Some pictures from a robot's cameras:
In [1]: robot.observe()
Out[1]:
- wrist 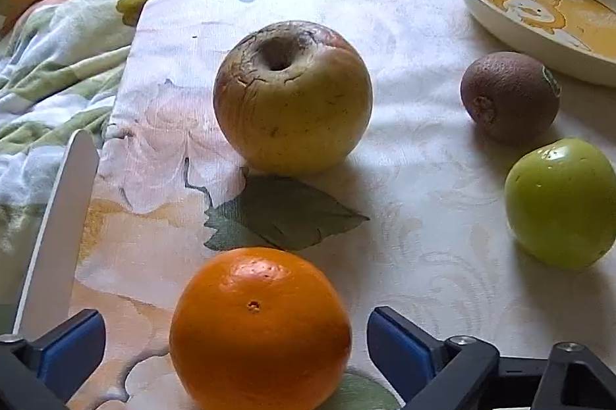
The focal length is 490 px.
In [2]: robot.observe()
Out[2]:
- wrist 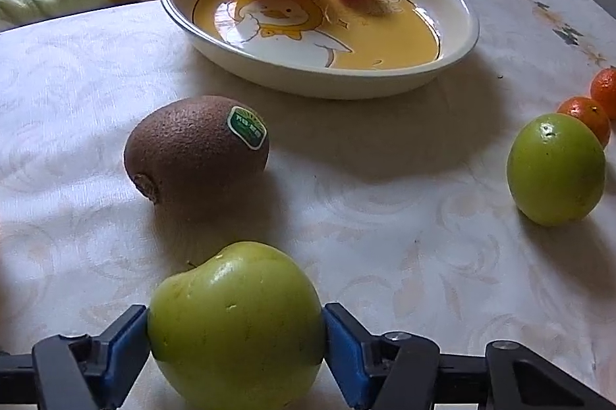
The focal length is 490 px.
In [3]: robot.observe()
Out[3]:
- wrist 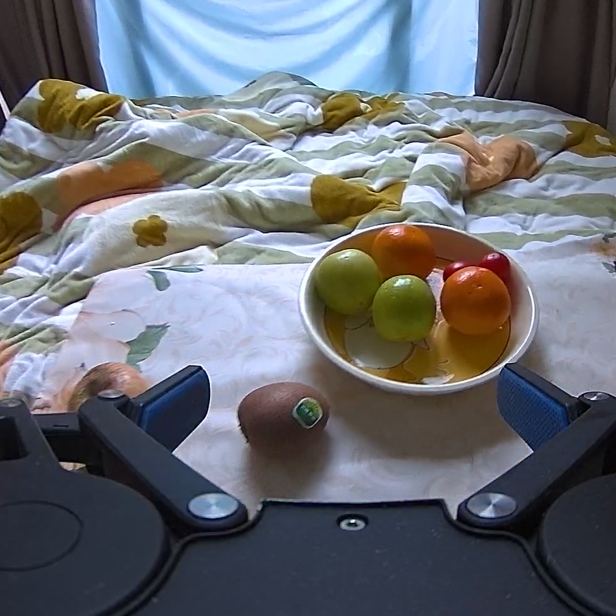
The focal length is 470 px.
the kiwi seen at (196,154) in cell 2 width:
0.059 meters
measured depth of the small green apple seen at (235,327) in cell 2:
0.120 meters
